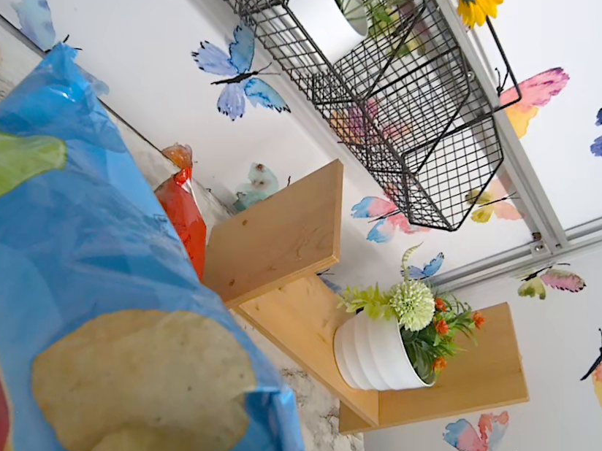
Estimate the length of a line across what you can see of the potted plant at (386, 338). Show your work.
Actual span ≈ 18.0 cm
Opposite edges: (344, 379), (435, 293)
Span in pixels = sqrt((435 - 344)^2 + (379 - 293)^2) = 125 px
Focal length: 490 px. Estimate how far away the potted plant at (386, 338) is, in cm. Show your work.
Depth = focal length * actual span / span in pixels = 490 * 18.0 / 125 = 70.6 cm
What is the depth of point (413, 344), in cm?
71.1
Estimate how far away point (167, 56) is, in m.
0.600
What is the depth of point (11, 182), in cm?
15.7
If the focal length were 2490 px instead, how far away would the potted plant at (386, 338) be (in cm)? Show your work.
Depth = focal length * actual span / span in pixels = 2490 * 18.0 / 125 = 358.6 cm
